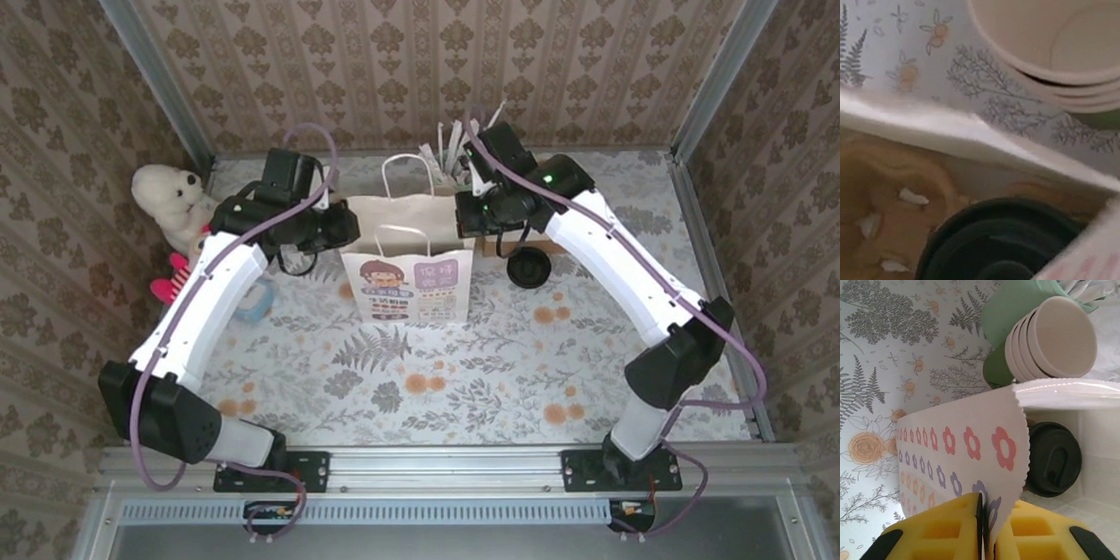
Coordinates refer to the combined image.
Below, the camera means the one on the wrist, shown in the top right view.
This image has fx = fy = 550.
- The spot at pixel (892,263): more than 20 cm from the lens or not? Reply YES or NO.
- YES
